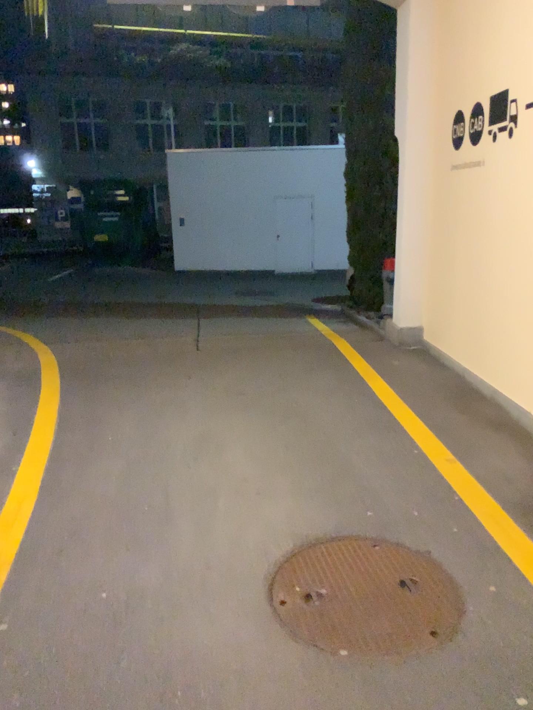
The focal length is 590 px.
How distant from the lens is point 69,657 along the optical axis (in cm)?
199

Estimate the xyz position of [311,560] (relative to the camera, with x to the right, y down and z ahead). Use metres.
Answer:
(0.20, 0.91, 2.51)

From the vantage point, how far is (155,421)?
4148mm

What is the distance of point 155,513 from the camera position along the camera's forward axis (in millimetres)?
2928

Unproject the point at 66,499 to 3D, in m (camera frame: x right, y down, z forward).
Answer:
(-1.05, 0.80, 3.08)

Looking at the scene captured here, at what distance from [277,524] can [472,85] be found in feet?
12.1

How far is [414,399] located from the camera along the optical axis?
175 inches

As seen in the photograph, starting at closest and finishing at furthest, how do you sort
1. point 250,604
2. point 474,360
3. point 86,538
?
point 250,604, point 86,538, point 474,360

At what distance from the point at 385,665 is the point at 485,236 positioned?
344 centimetres

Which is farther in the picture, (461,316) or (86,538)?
(461,316)

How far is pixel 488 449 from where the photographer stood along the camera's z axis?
141 inches

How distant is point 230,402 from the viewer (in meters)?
4.51

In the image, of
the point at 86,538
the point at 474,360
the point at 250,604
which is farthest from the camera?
the point at 474,360

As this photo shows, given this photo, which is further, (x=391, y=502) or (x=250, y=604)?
(x=391, y=502)

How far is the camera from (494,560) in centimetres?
248

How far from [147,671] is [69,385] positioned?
3355mm

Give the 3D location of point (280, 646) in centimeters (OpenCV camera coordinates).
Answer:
(5, 103, 202)

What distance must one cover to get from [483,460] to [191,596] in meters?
1.95

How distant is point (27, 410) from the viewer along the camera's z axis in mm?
4473

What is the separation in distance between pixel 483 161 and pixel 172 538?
3558 millimetres

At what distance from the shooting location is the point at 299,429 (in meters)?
3.97

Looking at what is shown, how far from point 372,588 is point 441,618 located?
11.4 inches

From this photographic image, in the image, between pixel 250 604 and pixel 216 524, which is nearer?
pixel 250 604
